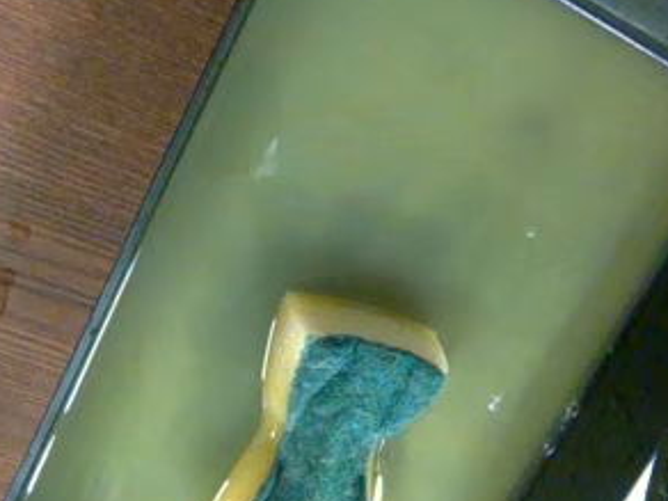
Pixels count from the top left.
<question>How far does the camera sit from pixel (470, 284)?</question>
<answer>Maybe 264 millimeters.</answer>
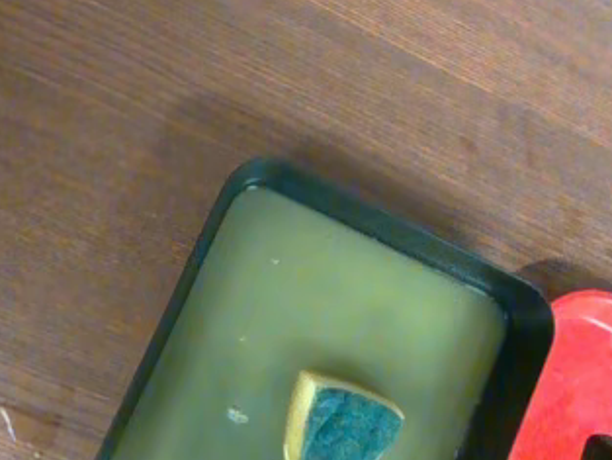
<question>How far does the camera sit from pixel (571, 224)?</question>
<answer>Maybe 395 millimeters.</answer>
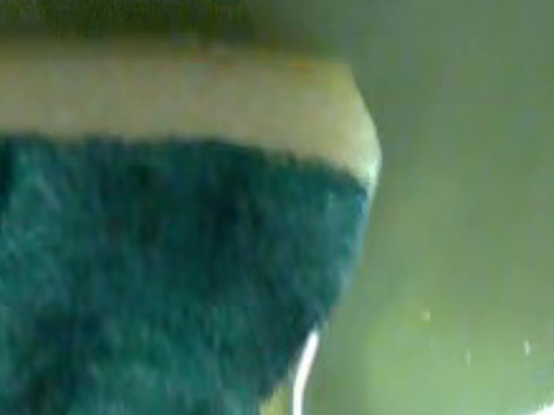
<question>How far does the camera sit from pixel (282, 13)?</question>
<answer>Maybe 95 millimeters.</answer>
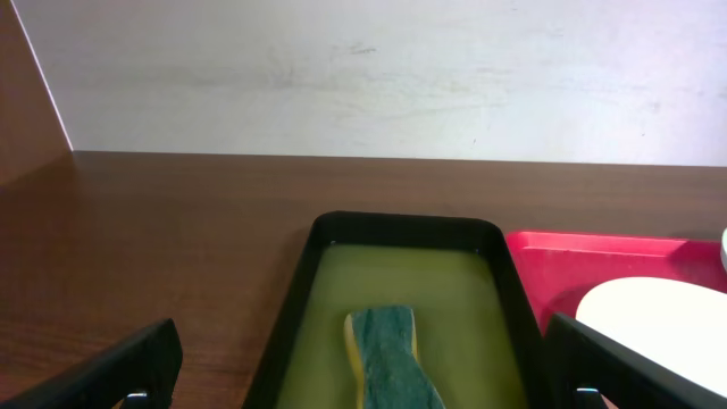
<question>How far does the camera sit from pixel (77, 118)?</question>
<answer>Maybe 634 millimeters.</answer>
